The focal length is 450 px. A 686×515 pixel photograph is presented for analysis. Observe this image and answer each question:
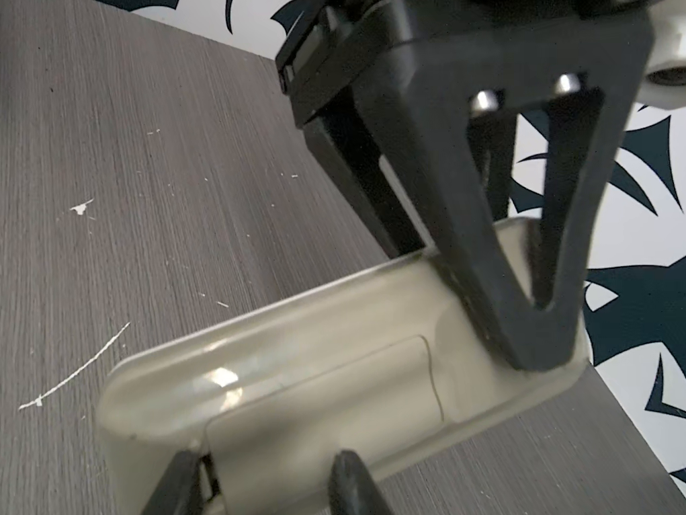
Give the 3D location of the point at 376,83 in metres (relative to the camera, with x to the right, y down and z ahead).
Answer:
(0.006, -0.035, 0.096)

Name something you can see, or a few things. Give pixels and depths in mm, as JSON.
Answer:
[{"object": "remote", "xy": [156, 386], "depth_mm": 94}, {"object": "lid", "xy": [338, 393], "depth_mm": 107}, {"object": "table", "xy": [72, 86], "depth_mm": 384}]

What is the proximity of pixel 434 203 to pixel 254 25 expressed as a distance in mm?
684

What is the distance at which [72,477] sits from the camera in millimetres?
227

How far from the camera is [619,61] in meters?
0.112

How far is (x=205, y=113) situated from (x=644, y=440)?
2.025ft

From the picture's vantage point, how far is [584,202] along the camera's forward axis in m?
0.121

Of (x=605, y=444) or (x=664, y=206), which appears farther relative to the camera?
(x=664, y=206)

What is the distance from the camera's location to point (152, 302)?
0.311m

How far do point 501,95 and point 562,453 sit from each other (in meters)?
0.477

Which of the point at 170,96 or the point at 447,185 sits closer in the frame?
the point at 447,185

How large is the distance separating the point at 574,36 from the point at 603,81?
1.3 cm

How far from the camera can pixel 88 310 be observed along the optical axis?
0.279 metres

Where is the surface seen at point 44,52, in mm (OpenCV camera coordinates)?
(-292, -188, 387)

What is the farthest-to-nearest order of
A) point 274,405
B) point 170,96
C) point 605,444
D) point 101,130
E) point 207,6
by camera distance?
point 207,6
point 605,444
point 170,96
point 101,130
point 274,405

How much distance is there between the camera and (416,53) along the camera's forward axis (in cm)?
9.2

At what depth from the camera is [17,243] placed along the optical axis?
27.3 centimetres

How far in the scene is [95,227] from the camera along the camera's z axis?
1.035 ft
